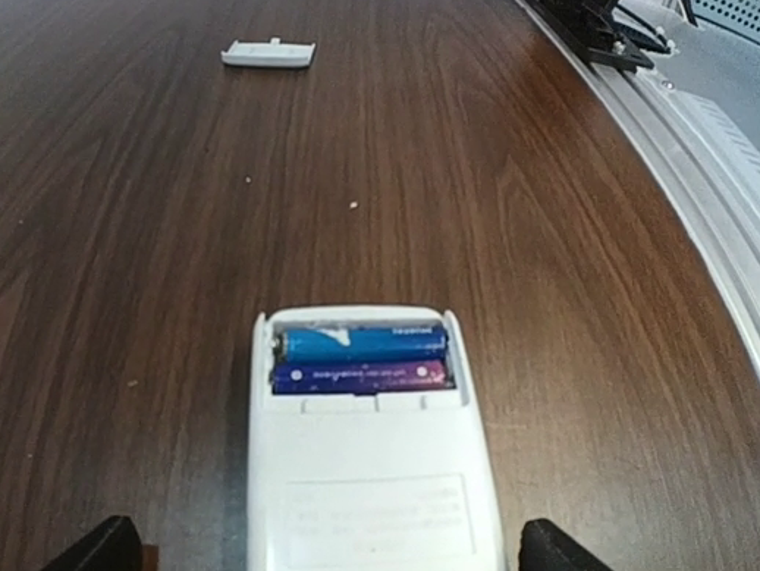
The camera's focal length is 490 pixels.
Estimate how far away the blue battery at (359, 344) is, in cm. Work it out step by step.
Physical size ~ 4.2 cm
Opposite edges: (280, 346), (446, 343)
Size in pixels = sqrt((446 - 280)**2 + (346 - 343)**2) = 166 px
Depth = focal length * physical size / size in pixels = 490 * 4.2 / 166 = 12.4 cm
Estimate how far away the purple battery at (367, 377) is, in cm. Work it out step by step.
Physical size ~ 4.2 cm
Opposite edges: (272, 379), (445, 376)
Size in pixels = sqrt((445 - 272)**2 + (379 - 376)**2) = 173 px
Depth = focal length * physical size / size in pixels = 490 * 4.2 / 173 = 11.9 cm
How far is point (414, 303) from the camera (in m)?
0.15
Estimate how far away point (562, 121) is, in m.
0.23
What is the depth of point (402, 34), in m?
0.29
